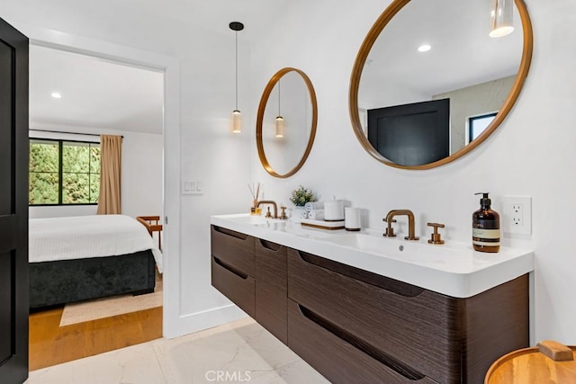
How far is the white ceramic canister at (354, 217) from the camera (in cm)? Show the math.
Edges: (353, 207), (353, 231)
True size ≈ 12.6 cm
Size in pixels = 231 - 207 = 24 px
Focal length ≈ 310 px
Distance from the camera = focal length × true size / size in pixels = 310 × 12.6 / 24 = 162.8 cm
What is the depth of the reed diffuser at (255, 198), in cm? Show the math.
Edges: (254, 183), (256, 214)
True size ≈ 26.2 cm
Size in pixels = √((256 - 254)² + (214 - 183)²) = 31 px
Distance from the camera = focal length × true size / size in pixels = 310 × 26.2 / 31 = 262.0 cm
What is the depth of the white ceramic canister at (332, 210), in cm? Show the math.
Edges: (333, 200), (333, 221)
True size ≈ 11.8 cm
Size in pixels = 221 - 200 = 21 px
Distance from the camera = focal length × true size / size in pixels = 310 × 11.8 / 21 = 174.2 cm
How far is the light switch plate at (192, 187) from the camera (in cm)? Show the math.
Edges: (182, 188), (203, 187)
True size ≈ 16.7 cm
Size in pixels = √((203 - 182)² + (188 - 187)²) = 21 px
Distance from the camera = focal length × true size / size in pixels = 310 × 16.7 / 21 = 246.5 cm
